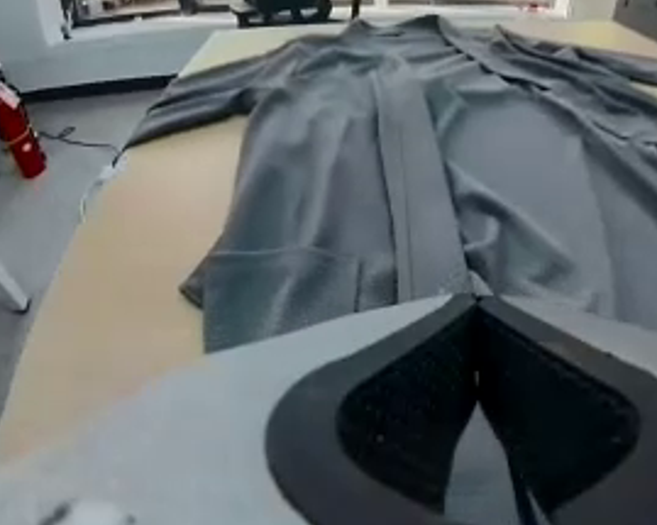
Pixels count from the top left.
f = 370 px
- what is distance of the point at column 355, row 37 to the camera
a. 54.8 cm b. 33.6 cm c. 20.6 cm
- a
- Where along the depth axis is the point at column 643, row 94, counting from the camera?
a. 32.4 cm b. 15.9 cm
- a
- depth check: the point at column 343, row 299 vs the point at column 299, row 191, which is farther
a. the point at column 299, row 191 b. the point at column 343, row 299
- a
- What's the camera's distance to the point at column 470, row 135?
a. 34.0 cm b. 58.4 cm
- a
- Depth estimate for the point at column 382, row 79, please.
a. 42.2 cm b. 92.2 cm c. 201.3 cm d. 439.6 cm
- a
